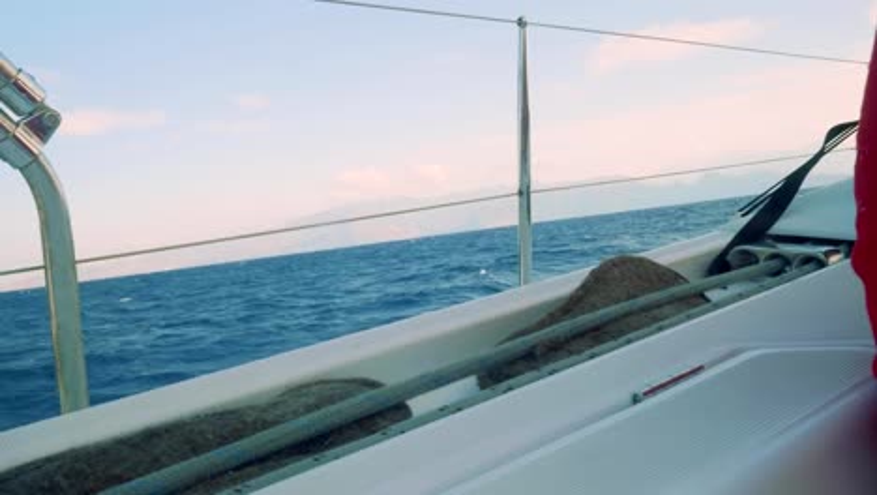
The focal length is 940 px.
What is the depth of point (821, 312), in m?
1.479
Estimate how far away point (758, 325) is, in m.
1.420
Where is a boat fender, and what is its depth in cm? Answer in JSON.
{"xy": [591, 300], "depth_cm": 161.1}
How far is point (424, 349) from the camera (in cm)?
158.4
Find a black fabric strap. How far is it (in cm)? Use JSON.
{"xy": [778, 197], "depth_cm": 204.6}
